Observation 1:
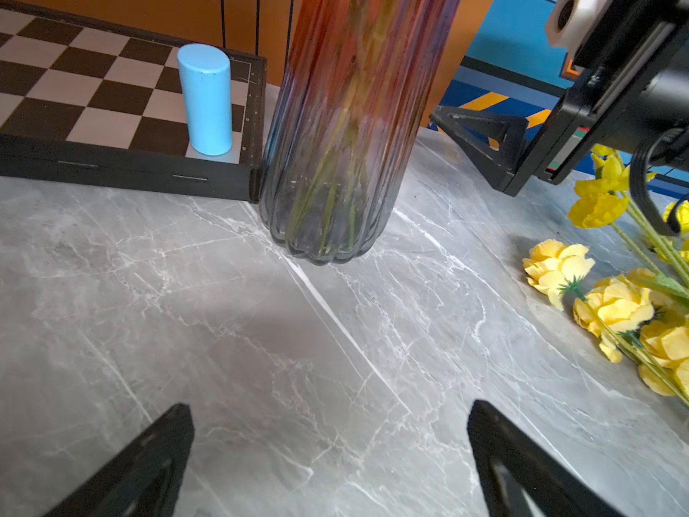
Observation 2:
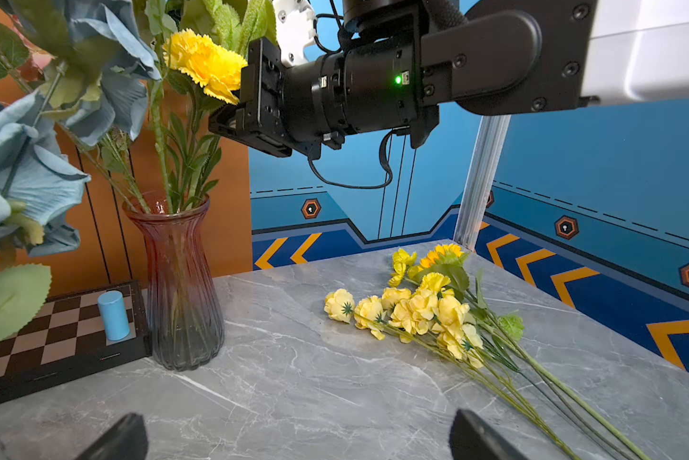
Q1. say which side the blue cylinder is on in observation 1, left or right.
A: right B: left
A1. B

